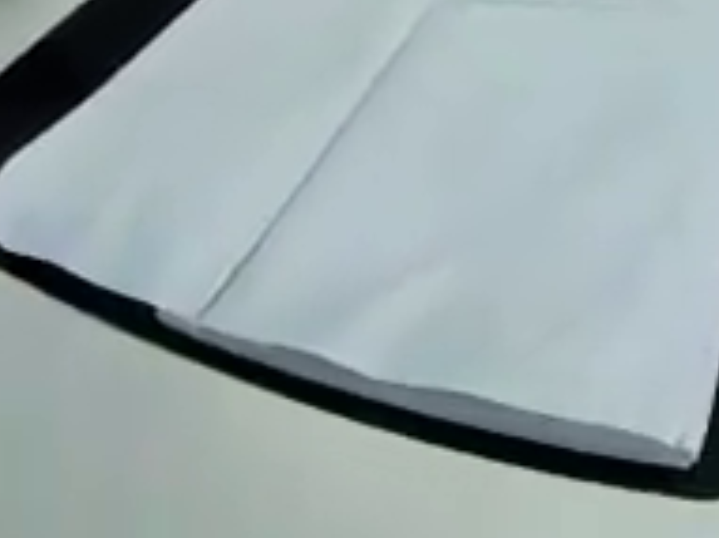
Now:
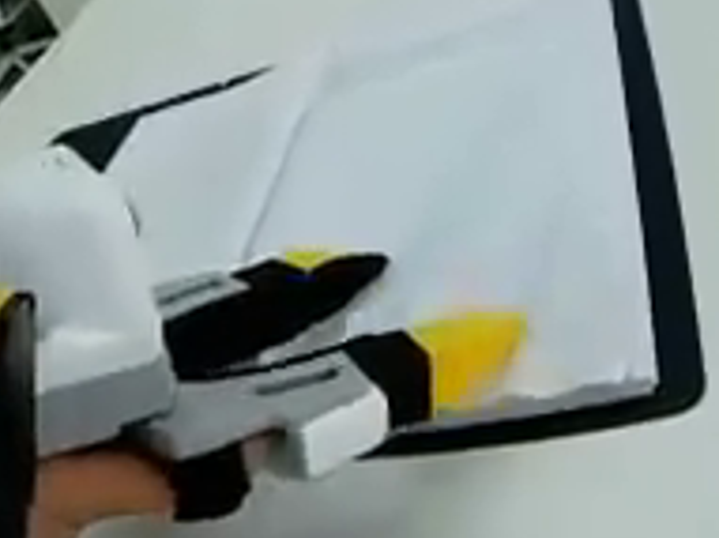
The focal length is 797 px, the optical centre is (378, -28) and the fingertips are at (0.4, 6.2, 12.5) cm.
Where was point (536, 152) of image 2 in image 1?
[657, 149]
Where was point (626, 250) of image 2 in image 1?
[716, 292]
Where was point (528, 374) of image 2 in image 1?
[583, 402]
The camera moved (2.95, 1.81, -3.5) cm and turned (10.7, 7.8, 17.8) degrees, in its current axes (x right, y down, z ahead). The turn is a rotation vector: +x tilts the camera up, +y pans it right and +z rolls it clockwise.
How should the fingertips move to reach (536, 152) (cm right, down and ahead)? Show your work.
In image 1: (657, 149)
Lens distortion: too large to triangulate
Depth by eye ≈ 33.8 cm
Right of the camera ≈ 6.9 cm
Down from the camera ≈ 7.9 cm
Offset = (right, down, depth) − fingertips = (6.9, 7.9, 33.8) − (0.4, 6.2, 12.5) = (6.5, 1.7, 21.3) cm
Between the fingers? no
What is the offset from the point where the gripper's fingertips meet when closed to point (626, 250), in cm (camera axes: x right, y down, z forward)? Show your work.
In image 1: (716, 292)
Lens distortion: too large to triangulate
Depth by eye ≈ 26.4 cm
Right of the camera ≈ 8.9 cm
Down from the camera ≈ 10.0 cm
Offset = (right, down, depth) − fingertips = (8.9, 10.0, 26.4) − (0.4, 6.2, 12.5) = (8.5, 3.8, 13.9) cm
Between the fingers? no
